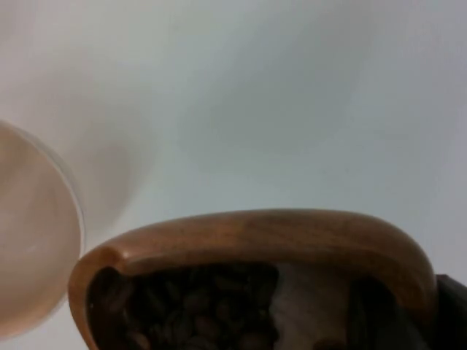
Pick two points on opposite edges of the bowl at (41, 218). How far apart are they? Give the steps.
Physical size ~ 14.6 cm
Edges: (41, 144), (41, 321)
Size in the image = 321 - 144 = 177 px
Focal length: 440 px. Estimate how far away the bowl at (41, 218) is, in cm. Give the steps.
Distance = focal length * physical size / size in the image = 440 * 14.6 / 177 = 36.3 cm
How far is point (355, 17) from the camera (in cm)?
37.7
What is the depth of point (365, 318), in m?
0.098
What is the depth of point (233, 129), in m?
0.378
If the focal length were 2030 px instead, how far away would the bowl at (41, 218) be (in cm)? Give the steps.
Distance = focal length * physical size / size in the image = 2030 * 14.6 / 177 = 167.4 cm
